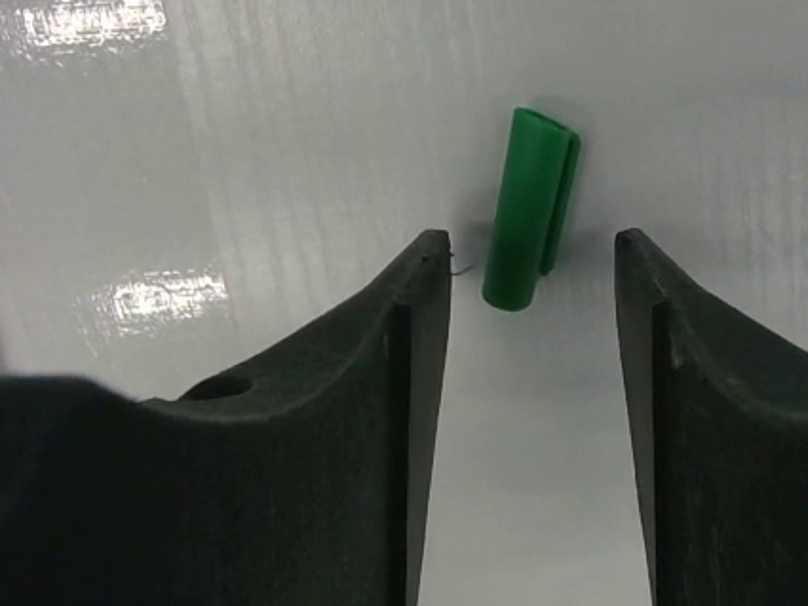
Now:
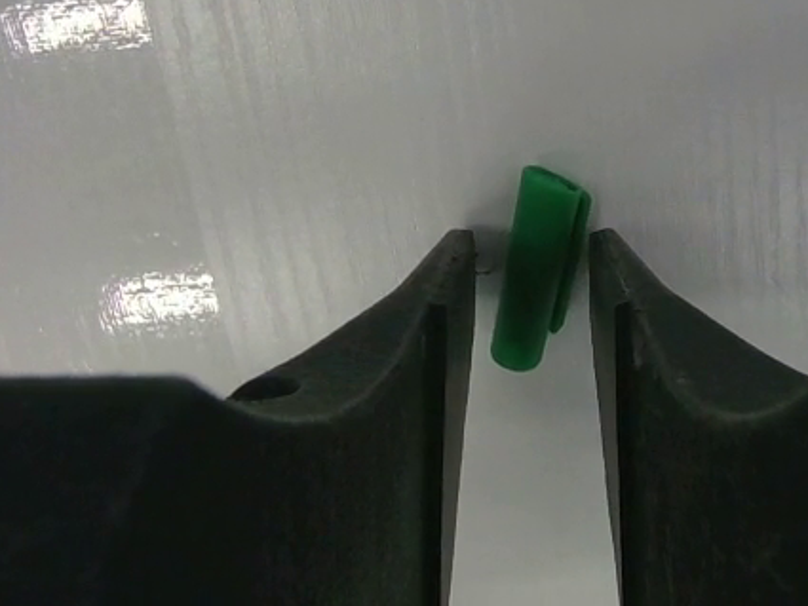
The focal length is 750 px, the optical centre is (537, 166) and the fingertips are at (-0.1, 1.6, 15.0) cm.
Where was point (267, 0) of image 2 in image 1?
out of view
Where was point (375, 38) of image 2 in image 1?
[381, 32]
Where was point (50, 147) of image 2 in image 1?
[64, 138]
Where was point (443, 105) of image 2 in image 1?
[446, 94]
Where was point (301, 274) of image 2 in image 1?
[308, 261]
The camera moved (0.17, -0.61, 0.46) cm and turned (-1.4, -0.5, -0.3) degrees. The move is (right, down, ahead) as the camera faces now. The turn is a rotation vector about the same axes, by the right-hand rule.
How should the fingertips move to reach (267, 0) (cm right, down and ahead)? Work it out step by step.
In image 1: out of view, so can't triangulate
Depth by eye ≈ 13.6 cm
Right of the camera = (x - centre x) · depth / focal length = (267 - 537) · 13.6 / 750 = -4.9 cm
Down from the camera = (y - centre y) · depth / focal length = (0 - 166) · 13.6 / 750 = -3.0 cm
Offset = (right, down, depth) - fingertips = (-4.9, -3.0, 13.6) - (-0.1, 1.6, 15.0) = (-4.8, -4.6, -1.4) cm
Between the fingers? no
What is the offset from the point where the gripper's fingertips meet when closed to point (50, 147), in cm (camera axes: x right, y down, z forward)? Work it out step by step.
In image 1: (64, 138)
Lens distortion: small
With the camera's turn undone = (64, 138) rotated by (1.4, 0.5, 0.3) degrees = (73, 117)
Parallax in y = 117 - 147 = -30 px
Pixels from centre = 117 - 166 = -49 px
Depth = (focal length · move down - pixels from centre · move ahead) / parallax = (750 · (-0.61) - (-49) · 0.46) / (-30) = (-457.5 - (-22.54)) / (-30) = -434.96 / (-30) = 14.5 cm
Right of the camera ≈ -9.6 cm
Down from the camera ≈ -0.4 cm
Offset = (right, down, depth) - fingertips = (-9.6, -0.4, 14.5) - (-0.1, 1.6, 15.0) = (-9.5, -2.0, -0.5) cm
Between the fingers? no
